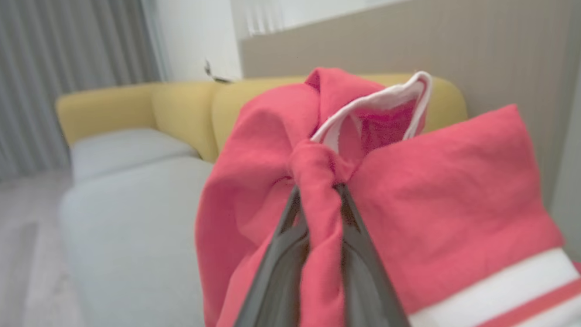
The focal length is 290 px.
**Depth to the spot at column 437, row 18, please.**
767mm.

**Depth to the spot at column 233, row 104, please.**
1258mm.

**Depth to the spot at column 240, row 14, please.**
1643mm.

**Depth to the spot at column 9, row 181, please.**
2574mm.

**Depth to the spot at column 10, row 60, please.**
2555mm.

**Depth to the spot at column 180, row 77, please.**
2674mm.

